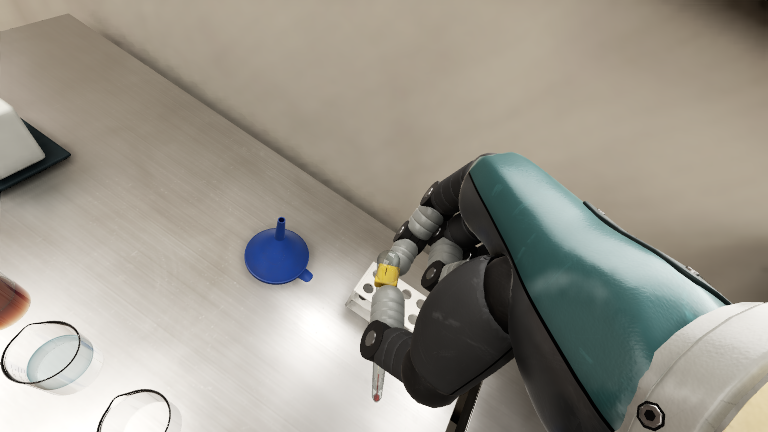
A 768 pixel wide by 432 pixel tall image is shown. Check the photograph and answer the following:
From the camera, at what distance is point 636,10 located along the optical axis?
386 millimetres

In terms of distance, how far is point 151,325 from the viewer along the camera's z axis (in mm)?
541

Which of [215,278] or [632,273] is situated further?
[215,278]

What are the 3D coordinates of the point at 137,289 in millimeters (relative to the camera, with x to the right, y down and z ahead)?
(-391, 117, 563)

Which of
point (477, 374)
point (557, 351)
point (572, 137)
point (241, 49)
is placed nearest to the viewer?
point (557, 351)

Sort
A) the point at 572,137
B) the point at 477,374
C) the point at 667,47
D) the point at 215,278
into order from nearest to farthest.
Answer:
1. the point at 477,374
2. the point at 667,47
3. the point at 572,137
4. the point at 215,278

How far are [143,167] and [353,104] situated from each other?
42.3 centimetres

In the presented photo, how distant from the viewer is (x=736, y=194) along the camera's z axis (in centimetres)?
45.1

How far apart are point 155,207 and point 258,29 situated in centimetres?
37.9

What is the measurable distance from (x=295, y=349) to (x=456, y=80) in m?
0.50

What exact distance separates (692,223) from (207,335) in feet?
2.41

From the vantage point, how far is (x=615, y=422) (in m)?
0.06

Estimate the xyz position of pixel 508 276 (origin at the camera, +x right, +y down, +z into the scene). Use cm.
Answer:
(3.3, 1.6, 9.3)

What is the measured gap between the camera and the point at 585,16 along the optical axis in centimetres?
41.1

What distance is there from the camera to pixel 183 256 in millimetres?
612

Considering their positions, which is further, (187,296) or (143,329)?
(187,296)

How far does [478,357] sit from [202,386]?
0.55 m

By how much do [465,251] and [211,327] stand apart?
0.52 metres

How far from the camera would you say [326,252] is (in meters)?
0.70

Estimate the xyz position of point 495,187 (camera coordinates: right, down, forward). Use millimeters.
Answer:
(36, -9, 115)

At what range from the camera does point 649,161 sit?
476 mm

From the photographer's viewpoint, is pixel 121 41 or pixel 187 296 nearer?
pixel 187 296

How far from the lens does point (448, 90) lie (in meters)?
0.55
